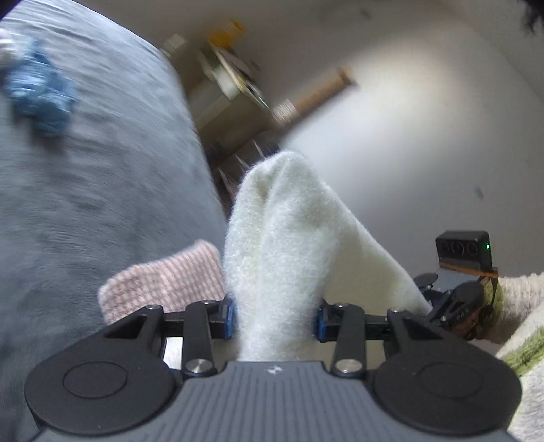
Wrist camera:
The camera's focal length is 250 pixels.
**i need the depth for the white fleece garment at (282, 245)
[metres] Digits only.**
0.12

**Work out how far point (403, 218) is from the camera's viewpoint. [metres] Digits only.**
1.48

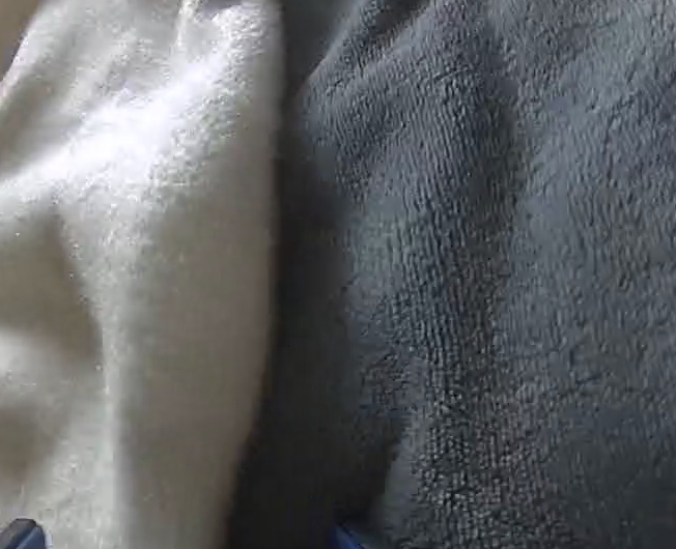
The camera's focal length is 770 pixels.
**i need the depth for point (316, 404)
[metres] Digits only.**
0.17

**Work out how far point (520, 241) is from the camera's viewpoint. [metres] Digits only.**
0.15

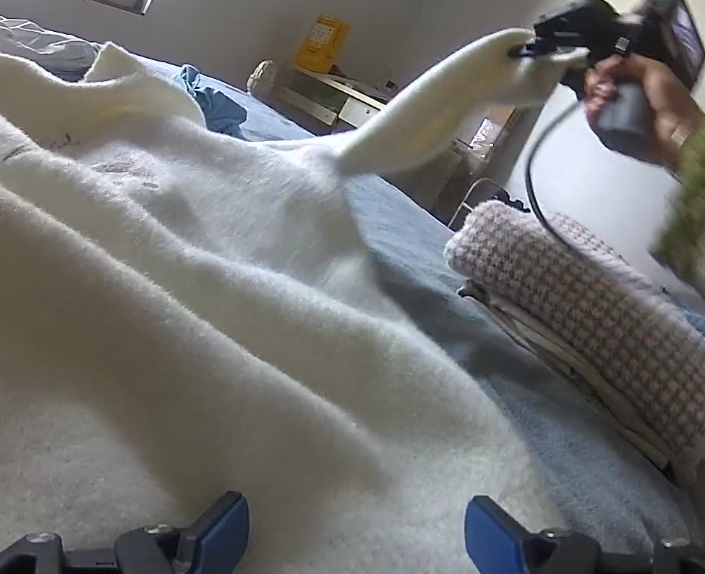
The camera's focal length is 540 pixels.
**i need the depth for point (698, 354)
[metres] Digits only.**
0.41

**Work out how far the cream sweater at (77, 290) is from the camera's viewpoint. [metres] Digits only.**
0.16

